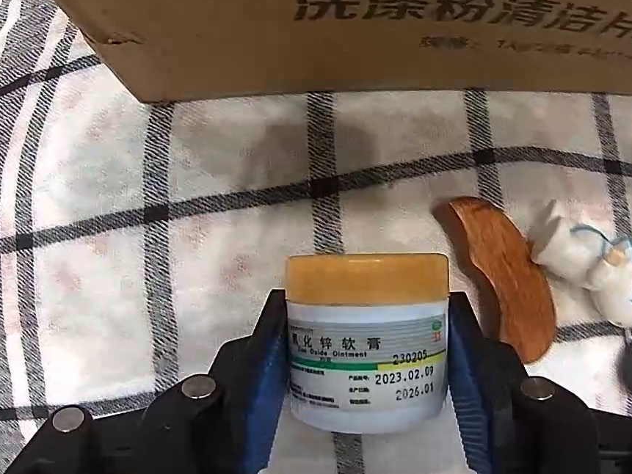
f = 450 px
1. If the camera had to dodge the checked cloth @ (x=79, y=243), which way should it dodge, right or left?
right
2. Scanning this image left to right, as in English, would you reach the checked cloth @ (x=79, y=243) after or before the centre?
before
